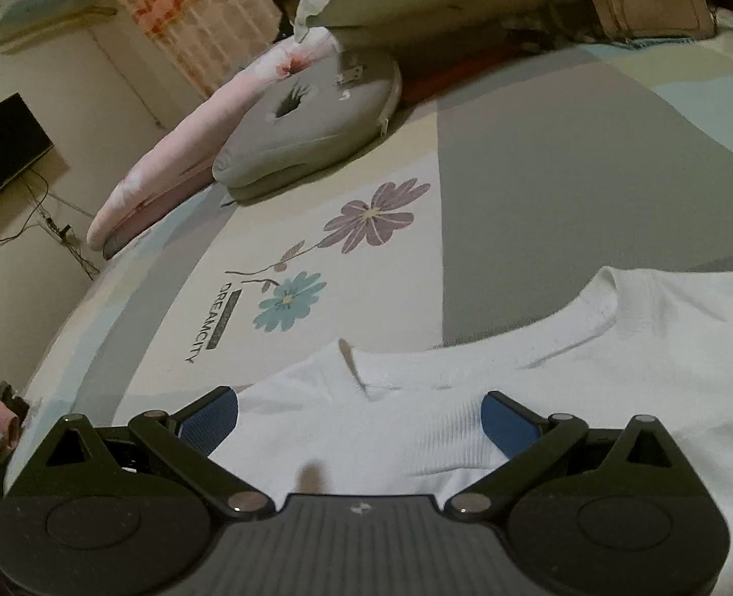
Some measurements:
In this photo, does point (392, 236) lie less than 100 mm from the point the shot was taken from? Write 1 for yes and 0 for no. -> 0
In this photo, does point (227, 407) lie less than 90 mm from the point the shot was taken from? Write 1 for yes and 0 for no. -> 0
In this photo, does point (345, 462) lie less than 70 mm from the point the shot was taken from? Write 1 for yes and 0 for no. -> 0
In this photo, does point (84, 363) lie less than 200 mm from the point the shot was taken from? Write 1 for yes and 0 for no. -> 0
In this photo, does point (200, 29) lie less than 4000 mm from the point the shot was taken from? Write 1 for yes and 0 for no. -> 1
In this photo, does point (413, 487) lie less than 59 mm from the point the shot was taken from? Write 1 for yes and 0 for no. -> 0
